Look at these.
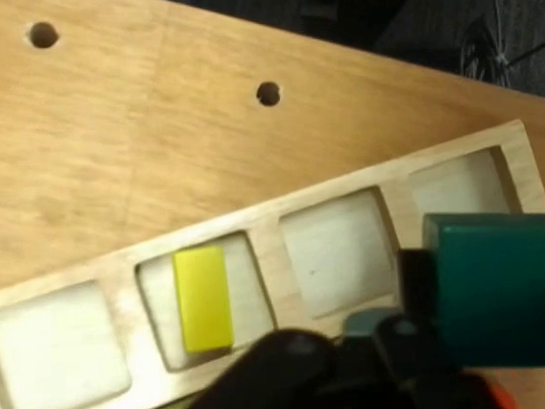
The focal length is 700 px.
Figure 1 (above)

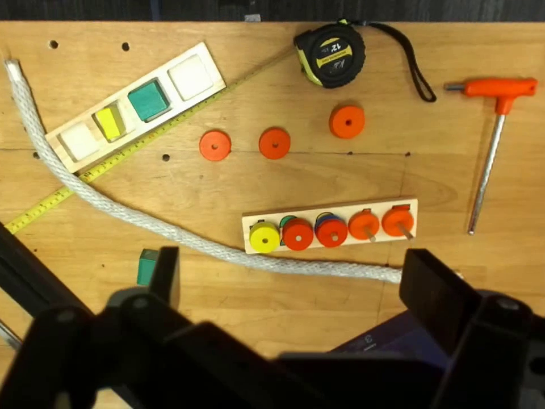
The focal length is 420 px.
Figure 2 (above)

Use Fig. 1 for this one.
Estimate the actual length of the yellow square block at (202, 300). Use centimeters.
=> The overall length of the yellow square block at (202, 300) works out to 3.3 cm.
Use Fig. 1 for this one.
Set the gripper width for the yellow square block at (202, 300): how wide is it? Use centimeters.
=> From the image, the width of the yellow square block at (202, 300) is estimated at 1.6 cm.
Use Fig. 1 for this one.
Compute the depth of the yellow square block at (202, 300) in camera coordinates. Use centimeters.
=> Looking through the camera, the yellow square block at (202, 300) is about 22.2 cm away.
